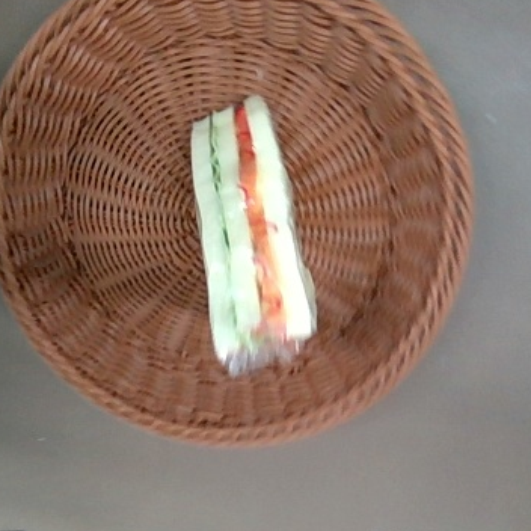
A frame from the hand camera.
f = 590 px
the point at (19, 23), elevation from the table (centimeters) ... 0.0
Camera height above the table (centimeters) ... 39.8
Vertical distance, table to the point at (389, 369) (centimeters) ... 5.9
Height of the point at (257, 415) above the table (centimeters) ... 4.5
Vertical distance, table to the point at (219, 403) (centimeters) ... 3.7
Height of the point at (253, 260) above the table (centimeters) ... 10.4
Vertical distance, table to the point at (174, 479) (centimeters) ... 0.0
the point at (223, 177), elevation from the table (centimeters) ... 6.7
